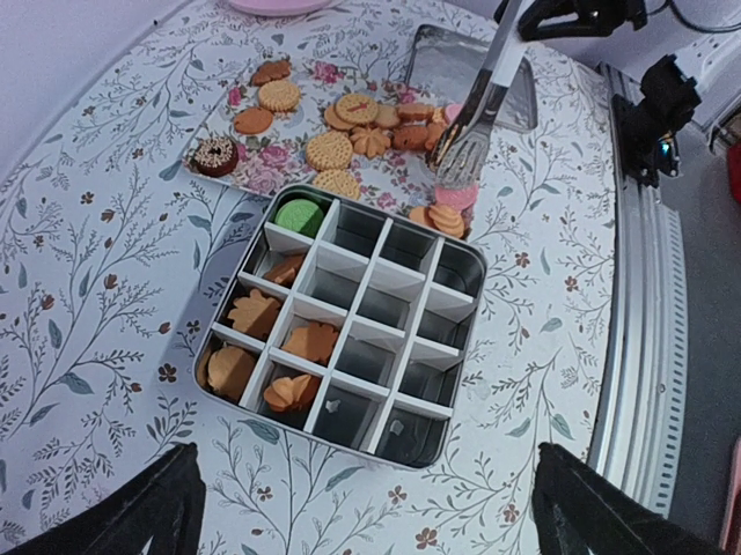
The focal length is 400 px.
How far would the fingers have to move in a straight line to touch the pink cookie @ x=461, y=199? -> Distance is 321 mm.
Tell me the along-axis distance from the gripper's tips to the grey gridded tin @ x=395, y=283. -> Roughly 222 mm.
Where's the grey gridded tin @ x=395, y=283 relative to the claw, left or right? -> right
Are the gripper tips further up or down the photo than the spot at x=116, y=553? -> The gripper tips are further up in the photo.
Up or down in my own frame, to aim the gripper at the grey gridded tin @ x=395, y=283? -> Move down.
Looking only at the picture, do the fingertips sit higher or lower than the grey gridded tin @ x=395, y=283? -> In the picture, the fingertips appear lower than the grey gridded tin @ x=395, y=283.
